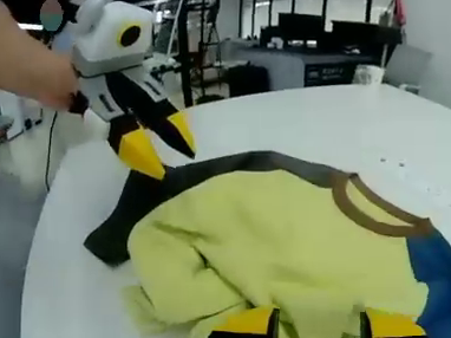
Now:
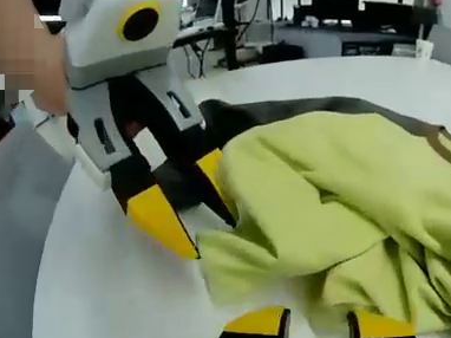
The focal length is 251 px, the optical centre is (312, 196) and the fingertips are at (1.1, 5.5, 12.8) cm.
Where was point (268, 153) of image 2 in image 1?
[161, 233]
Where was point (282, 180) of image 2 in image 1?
[166, 256]
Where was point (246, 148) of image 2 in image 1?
[143, 234]
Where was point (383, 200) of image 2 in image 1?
[246, 267]
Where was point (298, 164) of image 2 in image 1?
[190, 234]
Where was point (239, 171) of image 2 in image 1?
[135, 255]
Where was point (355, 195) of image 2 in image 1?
[224, 265]
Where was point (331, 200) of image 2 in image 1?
[209, 267]
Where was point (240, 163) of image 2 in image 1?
[136, 248]
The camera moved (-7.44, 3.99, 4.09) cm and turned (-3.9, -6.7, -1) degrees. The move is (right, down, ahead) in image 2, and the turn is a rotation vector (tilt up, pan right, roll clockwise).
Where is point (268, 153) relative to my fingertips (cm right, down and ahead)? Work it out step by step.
Match in image 1: (161, 233)
Lens distortion: too large to triangulate
Depth ≈ 15.2 cm
Right of the camera = (x - centre x) × depth / focal length = (268 - 312) × 15.2 / 251 = -2.7 cm
Down from the camera = (y - centre y) × depth / focal length = (153 - 196) × 15.2 / 251 = -2.6 cm
From the fingertips = (right, down, depth) - fingertips = (-2.7, -2.6, 15.2) - (1.1, 5.5, 12.8) = (-3.8, -8.1, 2.4) cm
Between the fingers? no
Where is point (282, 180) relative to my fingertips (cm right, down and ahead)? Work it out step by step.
Match in image 1: (166, 256)
Lens distortion: too large to triangulate
Depth ≈ 14.5 cm
Right of the camera = (x - centre x) × depth / focal length = (282 - 312) × 14.5 / 251 = -1.7 cm
Down from the camera = (y - centre y) × depth / focal length = (180 - 196) × 14.5 / 251 = -0.9 cm
From the fingertips = (right, down, depth) - fingertips = (-1.7, -0.9, 14.5) - (1.1, 5.5, 12.8) = (-2.8, -6.4, 1.7) cm
Between the fingers? no
